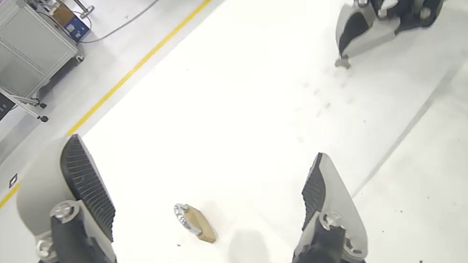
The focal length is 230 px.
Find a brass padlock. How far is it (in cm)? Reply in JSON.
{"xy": [195, 223], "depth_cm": 23.9}
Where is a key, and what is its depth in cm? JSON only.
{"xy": [343, 62], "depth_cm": 28.6}
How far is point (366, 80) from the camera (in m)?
0.266
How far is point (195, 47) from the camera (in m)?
0.455
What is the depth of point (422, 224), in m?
0.186
